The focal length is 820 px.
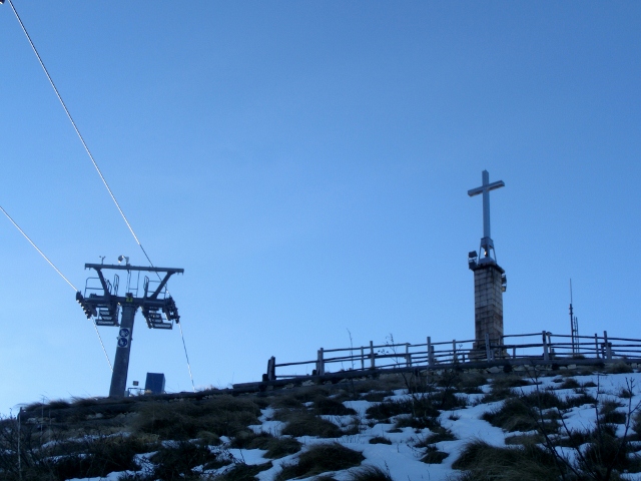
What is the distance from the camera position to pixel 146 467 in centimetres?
1307

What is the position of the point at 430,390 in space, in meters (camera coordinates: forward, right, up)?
(17.77, 2.37, -3.24)

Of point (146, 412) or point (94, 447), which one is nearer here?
point (94, 447)

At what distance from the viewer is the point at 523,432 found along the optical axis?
43.1 feet

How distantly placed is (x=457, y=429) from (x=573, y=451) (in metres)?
3.17

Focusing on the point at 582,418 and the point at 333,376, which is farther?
the point at 333,376

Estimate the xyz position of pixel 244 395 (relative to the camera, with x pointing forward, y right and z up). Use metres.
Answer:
(22.67, -2.09, -4.27)

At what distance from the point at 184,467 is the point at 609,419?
683cm

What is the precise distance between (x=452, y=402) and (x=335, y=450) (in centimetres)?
499

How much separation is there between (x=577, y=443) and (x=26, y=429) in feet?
32.7

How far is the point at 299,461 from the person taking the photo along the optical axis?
12273mm

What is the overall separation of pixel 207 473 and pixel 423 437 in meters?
3.65

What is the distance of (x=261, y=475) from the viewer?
1223cm

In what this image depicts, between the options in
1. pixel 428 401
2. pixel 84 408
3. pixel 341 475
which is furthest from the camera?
pixel 84 408

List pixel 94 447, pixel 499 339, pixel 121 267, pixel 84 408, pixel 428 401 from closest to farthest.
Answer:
pixel 94 447 → pixel 428 401 → pixel 84 408 → pixel 499 339 → pixel 121 267

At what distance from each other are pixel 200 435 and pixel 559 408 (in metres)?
6.55

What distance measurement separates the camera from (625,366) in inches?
853

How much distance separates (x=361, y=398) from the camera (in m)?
18.9

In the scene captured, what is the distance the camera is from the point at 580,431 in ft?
40.4

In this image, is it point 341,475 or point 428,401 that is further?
point 428,401

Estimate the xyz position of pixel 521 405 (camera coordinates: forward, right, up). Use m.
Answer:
(14.76, 3.60, -2.96)

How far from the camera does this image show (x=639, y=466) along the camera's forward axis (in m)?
10.6

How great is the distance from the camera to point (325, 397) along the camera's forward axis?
18672 mm
